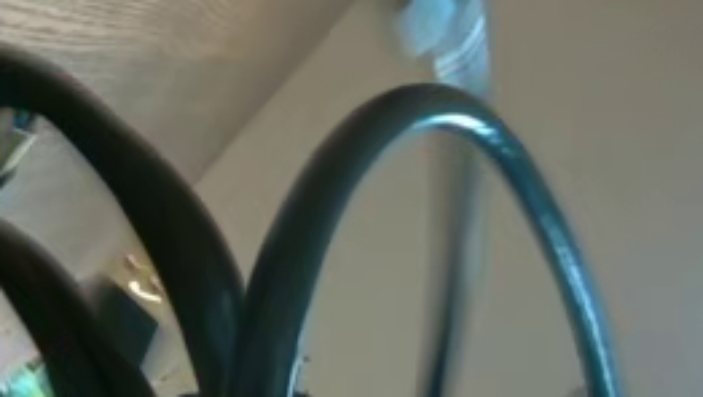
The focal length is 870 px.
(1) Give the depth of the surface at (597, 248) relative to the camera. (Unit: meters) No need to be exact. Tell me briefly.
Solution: From where the picture was taken, the surface at (597, 248) is about 0.89m away.
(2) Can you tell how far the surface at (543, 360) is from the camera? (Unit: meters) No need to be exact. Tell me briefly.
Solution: The z-distance from the camera to the surface at (543, 360) is 0.90m.
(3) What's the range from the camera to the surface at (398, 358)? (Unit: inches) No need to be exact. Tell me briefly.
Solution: The depth of the surface at (398, 358) is 36in.
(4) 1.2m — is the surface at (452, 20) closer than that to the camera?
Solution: Yes.
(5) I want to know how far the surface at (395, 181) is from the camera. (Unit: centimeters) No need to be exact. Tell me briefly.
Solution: The depth of the surface at (395, 181) is 88cm.
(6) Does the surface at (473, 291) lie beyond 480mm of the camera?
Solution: Yes.
